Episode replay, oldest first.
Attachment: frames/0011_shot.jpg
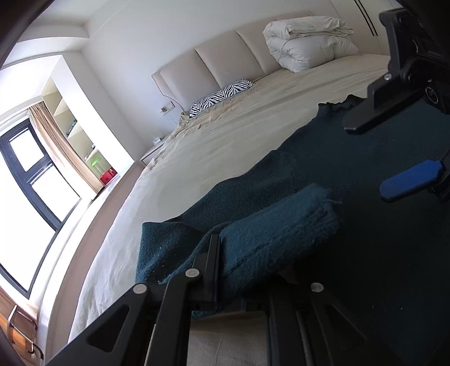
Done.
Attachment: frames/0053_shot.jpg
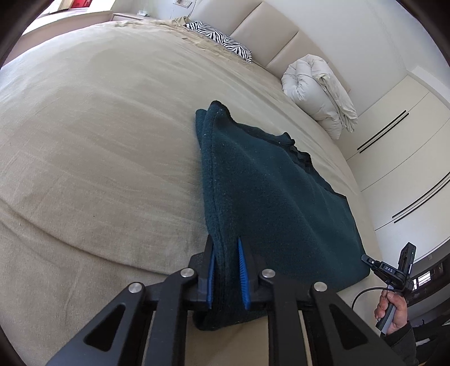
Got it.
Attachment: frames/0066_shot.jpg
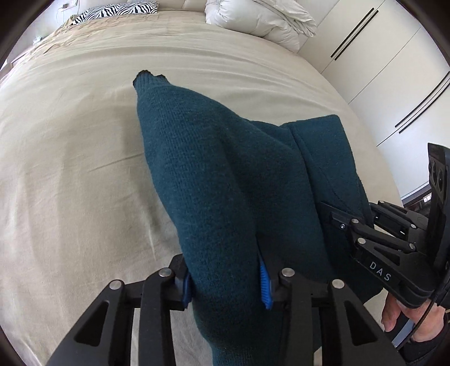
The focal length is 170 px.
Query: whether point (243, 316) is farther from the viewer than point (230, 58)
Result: No
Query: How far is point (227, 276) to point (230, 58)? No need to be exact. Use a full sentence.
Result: The segment joining point (227, 276) and point (230, 58) has a length of 18 inches.
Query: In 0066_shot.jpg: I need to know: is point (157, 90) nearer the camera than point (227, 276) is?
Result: No
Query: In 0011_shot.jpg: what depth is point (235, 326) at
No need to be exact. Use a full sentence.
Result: From where the picture was taken, point (235, 326) is about 4 inches away.
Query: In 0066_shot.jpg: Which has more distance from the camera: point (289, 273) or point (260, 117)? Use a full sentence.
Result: In terms of distance to the camera, between point (260, 117) and point (289, 273) the larger belongs to point (260, 117).
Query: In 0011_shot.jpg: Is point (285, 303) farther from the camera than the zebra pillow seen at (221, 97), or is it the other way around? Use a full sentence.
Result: Between point (285, 303) and the zebra pillow seen at (221, 97), the greater distance from the camera belongs to the zebra pillow seen at (221, 97).
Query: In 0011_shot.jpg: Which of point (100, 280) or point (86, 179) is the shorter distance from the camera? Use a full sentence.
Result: Comparing point (100, 280) with point (86, 179), the nearer to the camera is point (100, 280).
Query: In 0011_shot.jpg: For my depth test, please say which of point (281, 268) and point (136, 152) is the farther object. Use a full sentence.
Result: Given point (281, 268) and point (136, 152), the farther one from the lens is point (136, 152).
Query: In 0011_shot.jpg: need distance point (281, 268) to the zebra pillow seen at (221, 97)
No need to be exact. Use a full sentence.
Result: The actual distance between point (281, 268) and the zebra pillow seen at (221, 97) is close to 56 inches.
